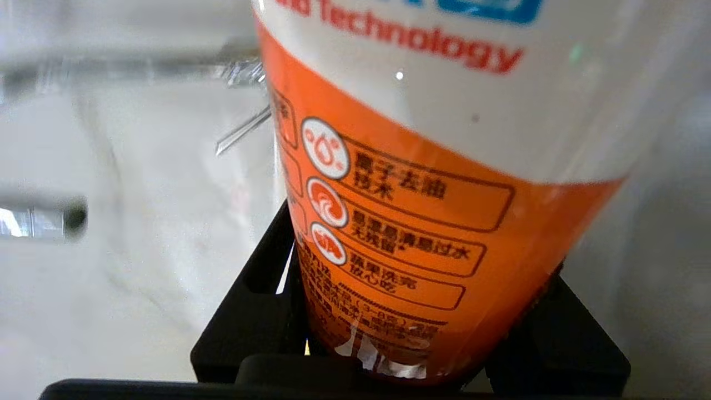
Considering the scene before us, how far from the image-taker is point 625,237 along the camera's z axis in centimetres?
32.1

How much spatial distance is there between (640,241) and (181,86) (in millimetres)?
475

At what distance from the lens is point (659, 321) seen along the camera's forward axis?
0.30 metres

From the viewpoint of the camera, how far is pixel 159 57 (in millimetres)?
353

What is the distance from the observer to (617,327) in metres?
0.34

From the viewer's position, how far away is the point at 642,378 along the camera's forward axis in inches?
12.77

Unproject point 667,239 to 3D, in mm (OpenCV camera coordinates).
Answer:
(255, 29, 292)

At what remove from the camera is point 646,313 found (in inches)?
12.35

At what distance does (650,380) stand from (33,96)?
67.5 cm

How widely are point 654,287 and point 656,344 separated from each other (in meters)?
0.05

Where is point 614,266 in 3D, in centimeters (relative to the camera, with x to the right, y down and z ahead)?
(24.1, 5.8, 33.3)

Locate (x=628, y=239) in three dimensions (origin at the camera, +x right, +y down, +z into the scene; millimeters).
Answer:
(244, 32, 319)

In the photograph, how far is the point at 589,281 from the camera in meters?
0.36

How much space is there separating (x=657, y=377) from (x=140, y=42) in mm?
588

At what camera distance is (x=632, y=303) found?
32.3cm

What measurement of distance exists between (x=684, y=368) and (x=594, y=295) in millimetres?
82

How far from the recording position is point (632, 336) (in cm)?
32.8

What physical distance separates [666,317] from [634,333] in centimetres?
3.6
